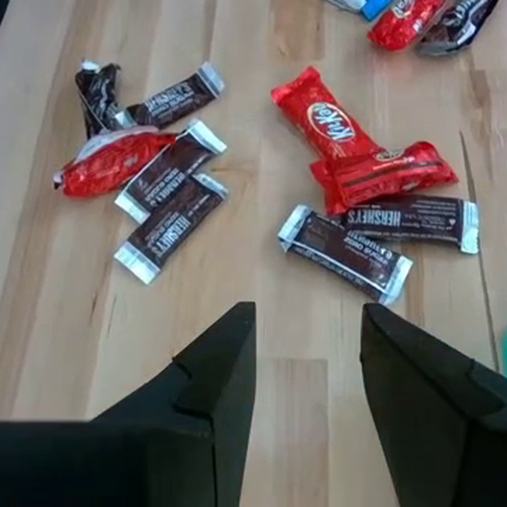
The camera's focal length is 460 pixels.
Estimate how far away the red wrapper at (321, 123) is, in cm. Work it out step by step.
Actual size ≈ 2.9 cm
Edge pixels: (306, 136), (341, 107)
Size in the image = √((341 − 306)² + (136 − 107)²) = 45 px
Depth = focal length × actual size / size in the image = 460 × 2.9 / 45 = 29.6 cm
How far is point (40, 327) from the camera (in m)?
0.274
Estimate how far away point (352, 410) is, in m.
0.238
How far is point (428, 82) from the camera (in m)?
0.314
